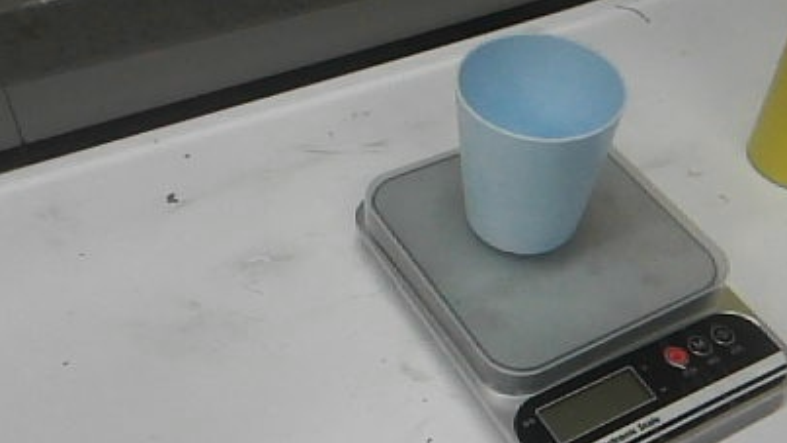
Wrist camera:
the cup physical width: 6.4 centimetres.
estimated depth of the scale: 44.3 centimetres.
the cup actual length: 9.9 centimetres.
